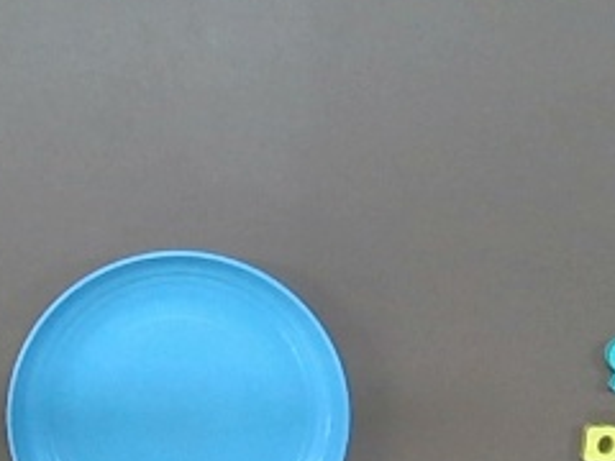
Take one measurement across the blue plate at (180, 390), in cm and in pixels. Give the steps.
True size ≈ 19.7 cm
Edge pixels: (8, 416), (349, 416)
Apparent size = 349 - 8 = 341 px
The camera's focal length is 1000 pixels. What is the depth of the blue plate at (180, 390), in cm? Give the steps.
Distance from the camera = focal length × true size / apparent size = 1000 × 19.7 / 341 = 57.8 cm
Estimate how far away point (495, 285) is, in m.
0.588
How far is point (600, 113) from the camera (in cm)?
56.9
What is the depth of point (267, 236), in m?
0.580
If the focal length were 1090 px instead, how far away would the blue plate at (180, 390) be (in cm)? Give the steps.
Distance from the camera = focal length × true size / apparent size = 1090 × 19.7 / 341 = 63.0 cm
